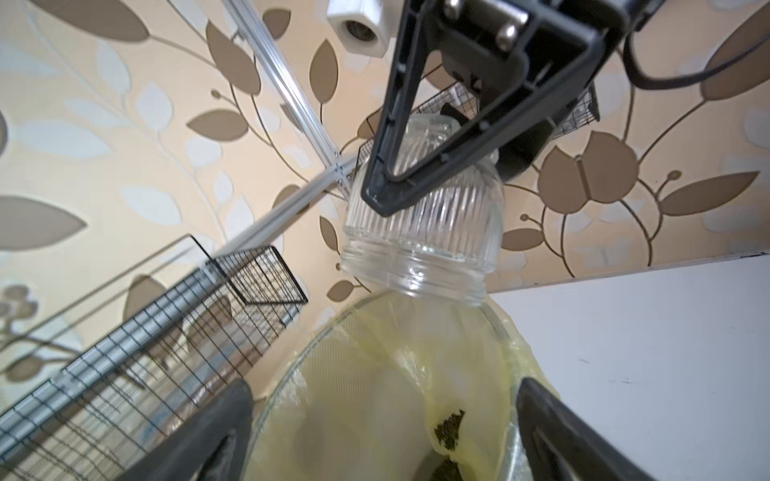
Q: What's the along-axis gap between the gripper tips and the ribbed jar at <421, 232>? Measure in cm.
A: The ribbed jar at <421, 232> is 5.0cm ahead.
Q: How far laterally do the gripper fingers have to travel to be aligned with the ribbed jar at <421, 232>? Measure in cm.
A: Best guess: 1.7cm to the right.
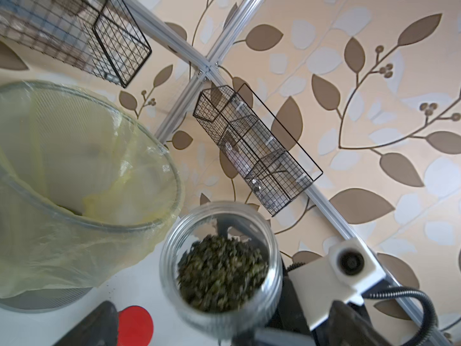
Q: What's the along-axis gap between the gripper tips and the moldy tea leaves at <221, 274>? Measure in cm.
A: The moldy tea leaves at <221, 274> is 5.2cm ahead.
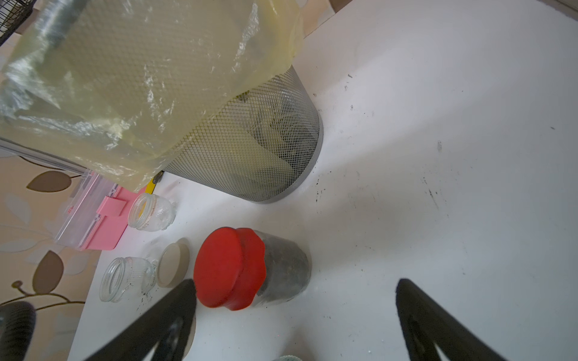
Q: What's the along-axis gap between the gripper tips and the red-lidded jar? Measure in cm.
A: The red-lidded jar is 6.5cm ahead.
